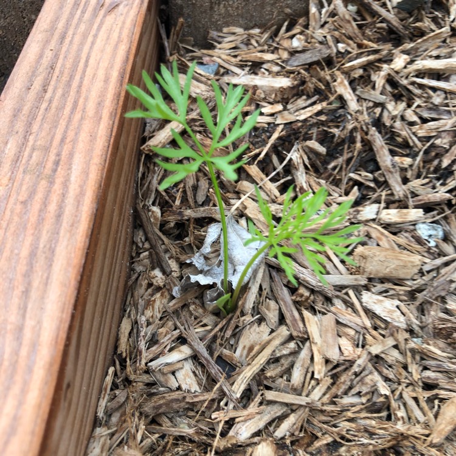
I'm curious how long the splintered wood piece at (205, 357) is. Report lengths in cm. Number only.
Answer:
5.2
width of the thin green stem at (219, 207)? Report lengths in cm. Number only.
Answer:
0.2
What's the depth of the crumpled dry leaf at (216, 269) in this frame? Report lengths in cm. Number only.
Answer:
29.8
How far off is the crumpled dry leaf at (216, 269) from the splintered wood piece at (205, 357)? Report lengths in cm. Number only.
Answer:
3.8
